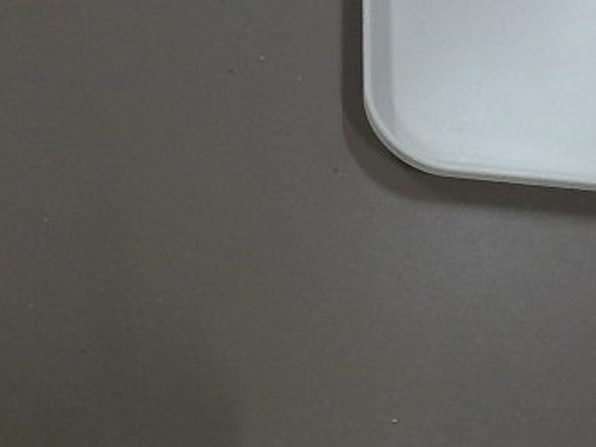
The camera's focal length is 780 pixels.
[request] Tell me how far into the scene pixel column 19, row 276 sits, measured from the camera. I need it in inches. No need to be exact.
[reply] 11 in
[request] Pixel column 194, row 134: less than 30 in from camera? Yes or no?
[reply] Yes
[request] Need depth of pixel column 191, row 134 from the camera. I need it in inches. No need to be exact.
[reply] 12 in
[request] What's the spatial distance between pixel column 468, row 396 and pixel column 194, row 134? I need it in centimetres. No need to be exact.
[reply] 14 cm
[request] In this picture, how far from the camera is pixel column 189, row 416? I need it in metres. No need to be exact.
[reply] 0.26 m
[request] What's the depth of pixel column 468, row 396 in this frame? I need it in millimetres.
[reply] 281 mm
